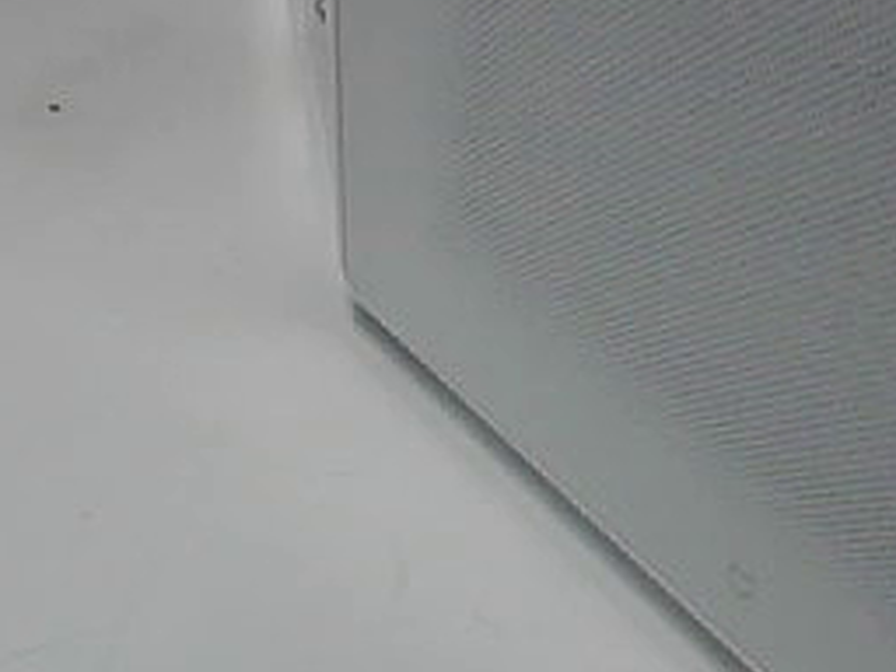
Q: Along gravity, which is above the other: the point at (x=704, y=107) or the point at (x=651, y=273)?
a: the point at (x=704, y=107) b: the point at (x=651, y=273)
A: a: the point at (x=704, y=107)
